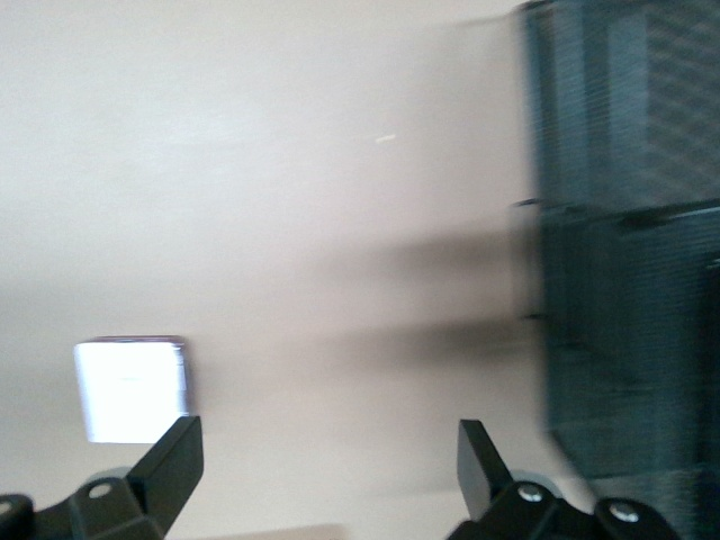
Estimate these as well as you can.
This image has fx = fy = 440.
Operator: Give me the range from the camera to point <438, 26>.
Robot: Approx. 11.8 inches
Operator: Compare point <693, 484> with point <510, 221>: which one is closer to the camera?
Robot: Point <693, 484>
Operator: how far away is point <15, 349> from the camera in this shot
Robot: Approx. 13.5 inches
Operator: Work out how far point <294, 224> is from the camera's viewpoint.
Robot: Approx. 12.8 inches
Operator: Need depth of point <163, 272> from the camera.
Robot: Approx. 13.1 inches
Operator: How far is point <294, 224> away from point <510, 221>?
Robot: Approx. 6.4 inches
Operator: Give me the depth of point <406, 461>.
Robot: Approx. 14.4 inches
